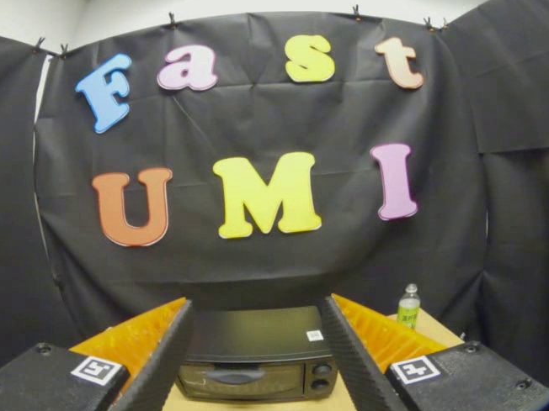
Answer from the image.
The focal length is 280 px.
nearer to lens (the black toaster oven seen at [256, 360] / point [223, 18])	black toaster oven seen at [256, 360]
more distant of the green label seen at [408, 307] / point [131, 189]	point [131, 189]
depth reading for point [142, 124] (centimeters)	97.3
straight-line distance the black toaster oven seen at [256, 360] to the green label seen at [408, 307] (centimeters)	45.0
